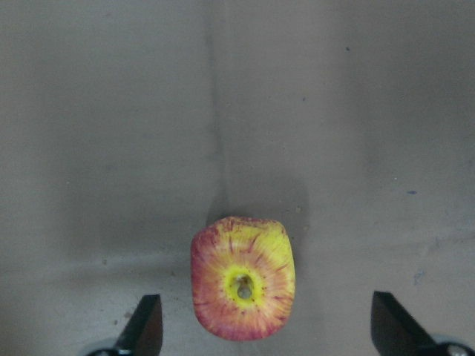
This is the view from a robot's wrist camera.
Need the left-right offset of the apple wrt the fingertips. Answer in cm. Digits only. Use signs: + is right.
-1.0
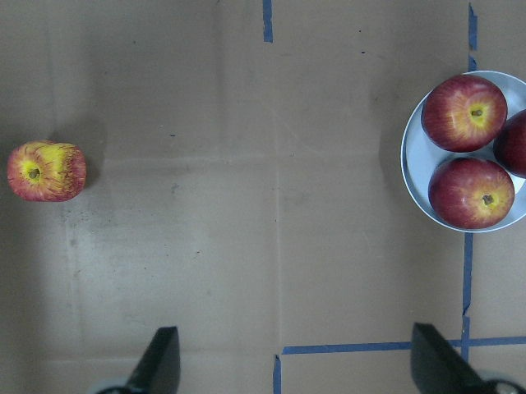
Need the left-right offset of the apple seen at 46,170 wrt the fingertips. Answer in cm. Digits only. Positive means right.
-23.1
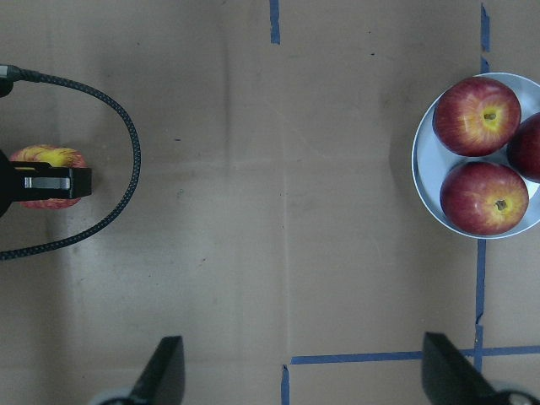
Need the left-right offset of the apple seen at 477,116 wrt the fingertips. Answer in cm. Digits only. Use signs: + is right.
17.8
